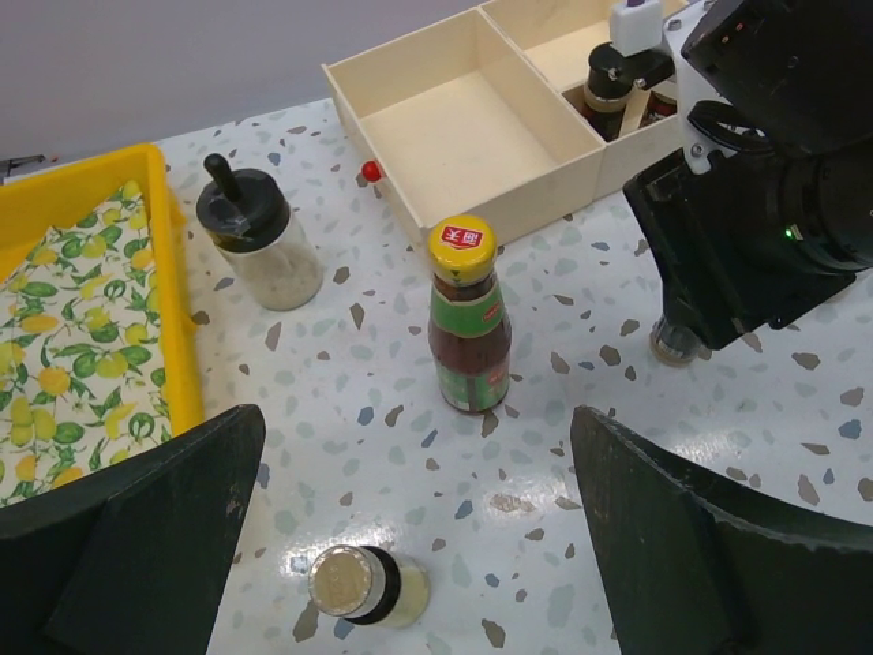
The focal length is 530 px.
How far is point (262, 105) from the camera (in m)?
0.61
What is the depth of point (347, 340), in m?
0.45
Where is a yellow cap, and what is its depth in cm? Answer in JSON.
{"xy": [461, 244], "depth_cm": 24.9}
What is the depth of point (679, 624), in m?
0.08
